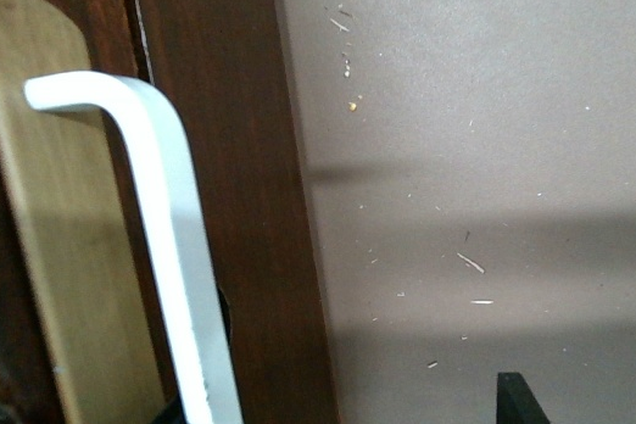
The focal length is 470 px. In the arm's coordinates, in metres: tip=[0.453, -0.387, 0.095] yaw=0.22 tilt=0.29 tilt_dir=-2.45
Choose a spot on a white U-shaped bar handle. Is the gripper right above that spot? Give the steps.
White U-shaped bar handle: at (144, 115)
Spot straight below the gripper: (414, 287)
Offset right in the picture ≈ -0.030 m
Offset up in the picture ≈ 0.096 m
Picture right, in the arm's axes = (cos(yaw), sin(yaw)) = (cos(0.22), sin(0.22)) = (0.976, 0.218)
Picture up, in the arm's axes = (-sin(yaw), cos(yaw)) = (-0.218, 0.976)
Move = offset right × picture right + offset up × picture up = -0.030 × (0.976, 0.218) + 0.096 × (-0.218, 0.976) = (-0.050, 0.087) m
Target = tip + move = (0.453, -0.387) + (-0.050, 0.087) = (0.403, -0.300) m
Distance to move = √((-0.050)² + 0.087²) = 0.100 m
Lined up (within 0.02 m)? 0.100 ≥ 0.02, so no
